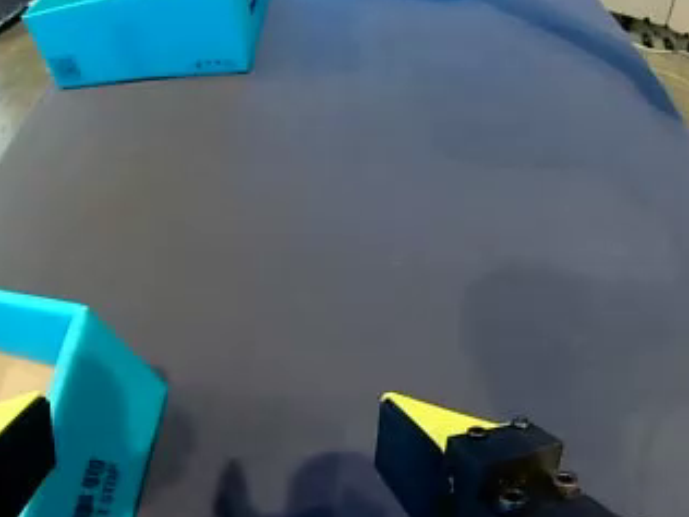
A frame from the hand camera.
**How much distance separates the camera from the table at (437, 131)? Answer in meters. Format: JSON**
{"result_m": 0.496}

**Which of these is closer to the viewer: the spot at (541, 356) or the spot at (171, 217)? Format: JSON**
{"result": "spot at (541, 356)"}

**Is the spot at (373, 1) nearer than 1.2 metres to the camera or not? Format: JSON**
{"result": true}

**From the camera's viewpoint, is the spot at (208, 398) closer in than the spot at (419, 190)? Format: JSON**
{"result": true}

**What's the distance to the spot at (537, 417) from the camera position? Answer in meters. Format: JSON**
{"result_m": 0.335}

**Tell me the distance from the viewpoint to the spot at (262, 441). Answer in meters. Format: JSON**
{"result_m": 0.325}

